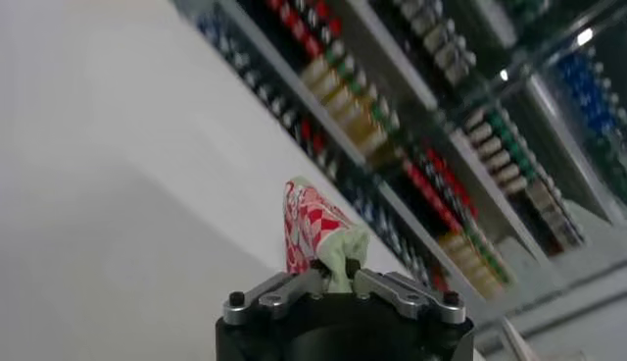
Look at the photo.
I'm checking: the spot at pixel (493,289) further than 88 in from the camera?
No
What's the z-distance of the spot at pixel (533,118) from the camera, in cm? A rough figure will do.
143 cm or so.
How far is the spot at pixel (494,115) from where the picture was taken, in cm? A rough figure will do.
Roughly 129 cm from the viewpoint.
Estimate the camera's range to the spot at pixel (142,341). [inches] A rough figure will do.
Its depth is about 8 in.
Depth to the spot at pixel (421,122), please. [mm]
Around 1256 mm.
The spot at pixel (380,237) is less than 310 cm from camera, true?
Yes
